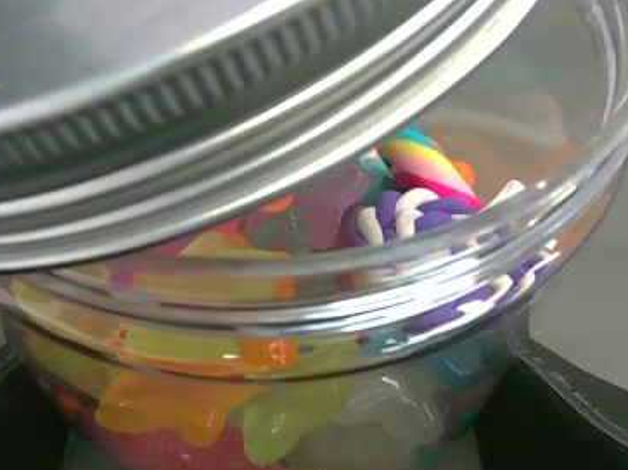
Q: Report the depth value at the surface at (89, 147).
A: 0.050 m or so.
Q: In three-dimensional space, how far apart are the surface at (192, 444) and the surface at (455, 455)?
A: Just about 0.073 m.
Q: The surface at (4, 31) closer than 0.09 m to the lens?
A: yes
